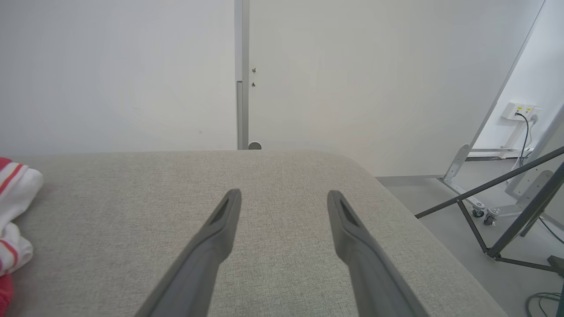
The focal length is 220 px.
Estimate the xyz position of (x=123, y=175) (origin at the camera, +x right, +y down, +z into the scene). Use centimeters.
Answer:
(-22.3, 2.5, 30.1)

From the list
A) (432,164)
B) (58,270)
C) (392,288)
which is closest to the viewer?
(392,288)

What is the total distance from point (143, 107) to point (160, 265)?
47.8 centimetres

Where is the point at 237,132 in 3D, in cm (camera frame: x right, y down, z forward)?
(-13.3, -7.6, 65.3)

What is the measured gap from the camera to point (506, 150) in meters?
1.240

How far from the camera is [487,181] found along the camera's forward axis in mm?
1066

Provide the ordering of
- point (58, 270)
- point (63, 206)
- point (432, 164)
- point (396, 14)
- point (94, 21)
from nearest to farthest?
point (58, 270) → point (63, 206) → point (94, 21) → point (396, 14) → point (432, 164)

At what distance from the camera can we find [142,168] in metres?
0.323

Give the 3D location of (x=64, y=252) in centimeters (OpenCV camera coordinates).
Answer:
(-20.1, 8.8, 18.9)

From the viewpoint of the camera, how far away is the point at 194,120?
591 mm

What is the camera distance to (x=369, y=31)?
0.579m

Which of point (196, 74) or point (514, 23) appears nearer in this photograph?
point (196, 74)

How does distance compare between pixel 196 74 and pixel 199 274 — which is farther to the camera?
pixel 196 74

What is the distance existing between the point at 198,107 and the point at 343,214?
567mm

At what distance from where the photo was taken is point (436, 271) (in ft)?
0.772

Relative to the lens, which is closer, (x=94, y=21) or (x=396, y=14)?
(x=94, y=21)

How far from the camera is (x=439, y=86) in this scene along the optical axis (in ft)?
2.335

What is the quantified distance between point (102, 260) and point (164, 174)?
0.469ft

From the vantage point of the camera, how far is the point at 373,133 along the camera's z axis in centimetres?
76.6

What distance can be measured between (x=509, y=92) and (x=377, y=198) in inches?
49.71

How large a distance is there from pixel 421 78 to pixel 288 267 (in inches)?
29.28

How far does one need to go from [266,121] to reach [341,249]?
0.600 metres

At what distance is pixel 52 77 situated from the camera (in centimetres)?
45.5
